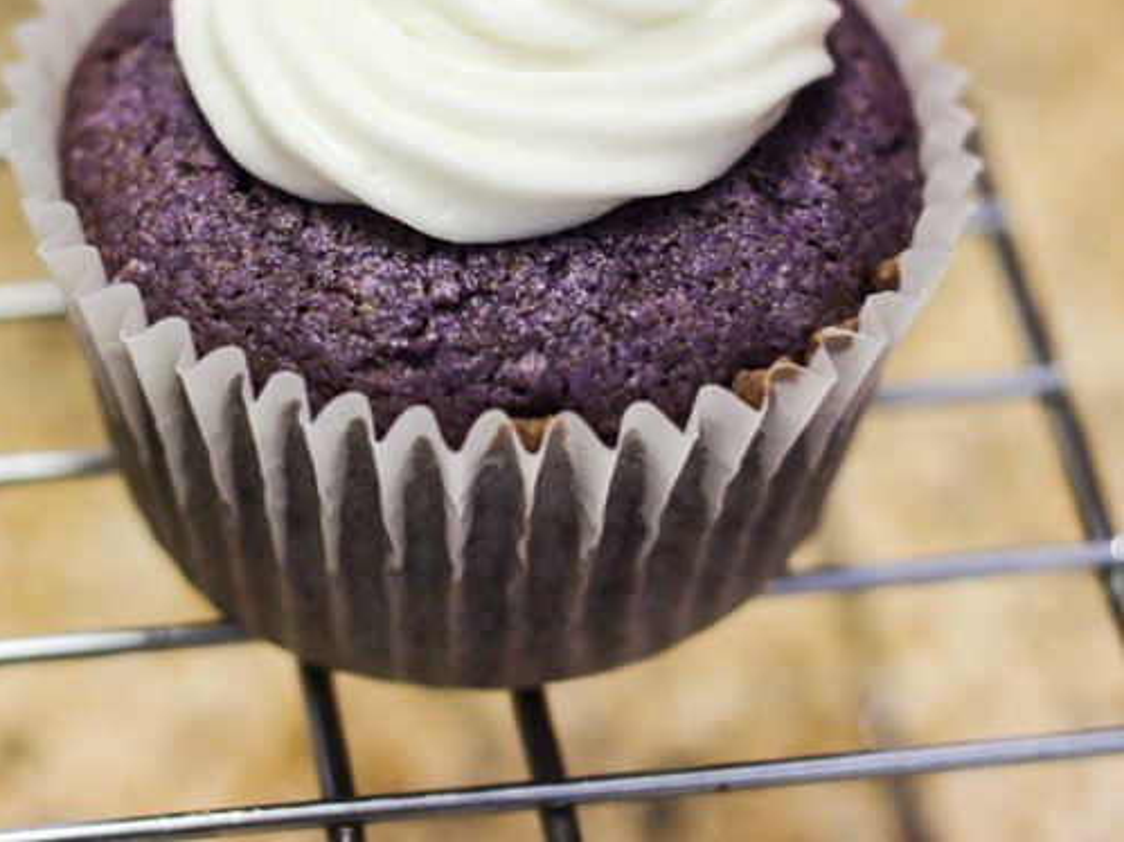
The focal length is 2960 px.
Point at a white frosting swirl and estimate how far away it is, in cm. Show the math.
Pixel: (496, 16)
Endpoints: (176, 30), (834, 7)
Span in the image = sqrt((834 - 176)**2 + (30 - 7)**2) = 658 px
Physical span ~ 4.8 cm
Distance from the camera = focal length * physical span / span in the image = 2960 * 4.8 / 658 = 21.6 cm
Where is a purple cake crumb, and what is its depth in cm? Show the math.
Pixel: (494, 296)
Endpoints: (88, 235), (893, 255)
Span in the image = sqrt((893 - 88)**2 + (255 - 235)**2) = 805 px
Physical span ~ 5.9 cm
Distance from the camera = focal length * physical span / span in the image = 2960 * 5.9 / 805 = 21.7 cm
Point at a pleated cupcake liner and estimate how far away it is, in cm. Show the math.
Pixel: (494, 498)
Endpoints: (88, 356), (825, 485)
Span in the image = sqrt((825 - 88)**2 + (485 - 356)**2) = 748 px
Physical span ~ 5.6 cm
Distance from the camera = focal length * physical span / span in the image = 2960 * 5.6 / 748 = 22.2 cm
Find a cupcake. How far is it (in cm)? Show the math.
Pixel: (485, 228)
Endpoints: (32, 221), (951, 242)
Span in the image = sqrt((951 - 32)**2 + (242 - 221)**2) = 919 px
Physical span ~ 6.8 cm
Distance from the camera = focal length * physical span / span in the image = 2960 * 6.8 / 919 = 21.9 cm
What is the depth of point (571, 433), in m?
0.207
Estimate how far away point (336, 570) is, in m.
0.221
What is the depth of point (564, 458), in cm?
20.9
